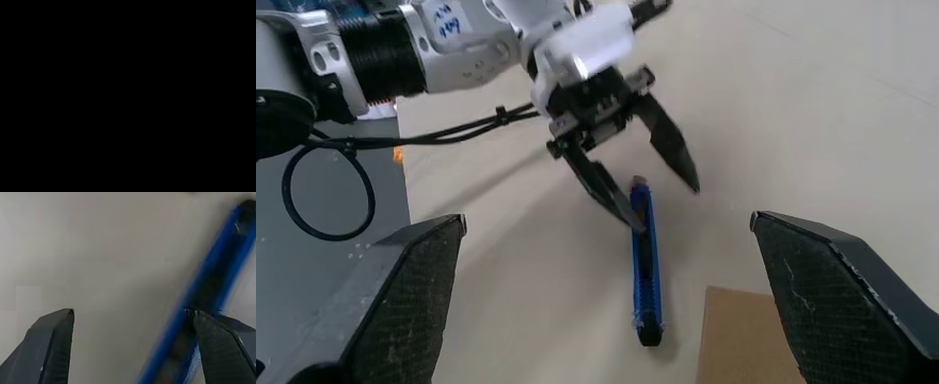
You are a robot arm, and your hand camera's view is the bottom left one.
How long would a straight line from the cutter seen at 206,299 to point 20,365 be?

roughly 3.4 inches

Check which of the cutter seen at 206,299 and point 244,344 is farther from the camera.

the cutter seen at 206,299

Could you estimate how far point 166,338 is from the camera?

roughly 4.8 inches

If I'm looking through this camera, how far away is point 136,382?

roughly 4.5 inches

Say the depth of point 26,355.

roughly 2.7 inches

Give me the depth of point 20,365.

roughly 2.6 inches

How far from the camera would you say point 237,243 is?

roughly 5.6 inches

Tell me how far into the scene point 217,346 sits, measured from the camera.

roughly 3.3 inches

